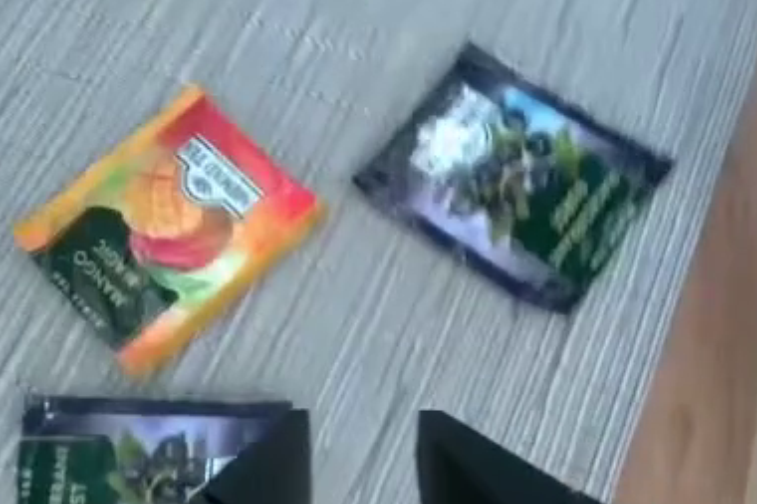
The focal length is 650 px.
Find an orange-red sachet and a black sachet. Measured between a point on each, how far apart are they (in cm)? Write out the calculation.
Orange-red sachet: at (164, 226), depth ≈ 19.8 cm
Black sachet: at (132, 481), depth ≈ 17.5 cm
Gap across the image ≈ 7.3 cm
Depth gap = 19.8 - 17.5 = 2.3 cm
Straight-line distance = √(gap across the image² + depth gap²) = √(7.3² + 2.3²) = 7.7 cm
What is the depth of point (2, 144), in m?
0.210
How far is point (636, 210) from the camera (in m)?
0.195
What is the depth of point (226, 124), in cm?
20.6
